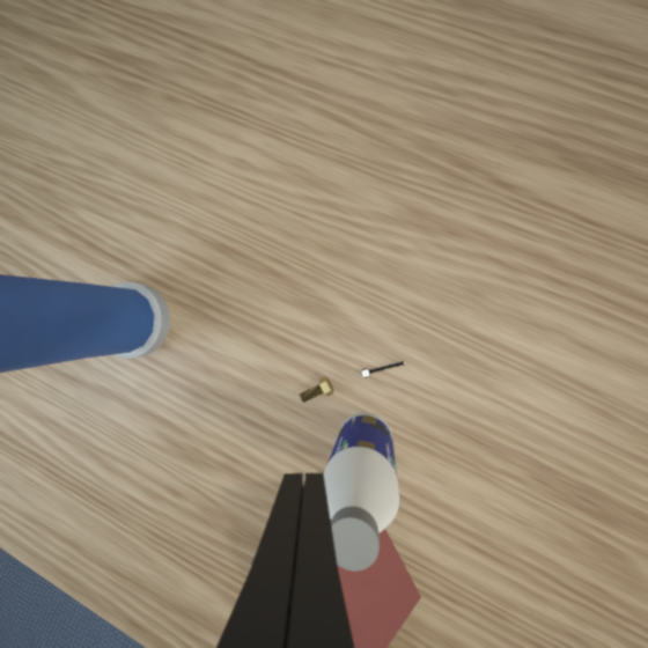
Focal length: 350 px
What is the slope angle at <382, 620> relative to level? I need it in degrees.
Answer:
45°
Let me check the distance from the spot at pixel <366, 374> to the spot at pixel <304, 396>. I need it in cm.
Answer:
7.1 centimeters
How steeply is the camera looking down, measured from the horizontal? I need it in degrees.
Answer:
81°
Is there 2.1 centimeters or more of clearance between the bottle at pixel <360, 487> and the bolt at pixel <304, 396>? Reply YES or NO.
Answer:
YES
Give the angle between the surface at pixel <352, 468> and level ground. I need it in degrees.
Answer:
67°
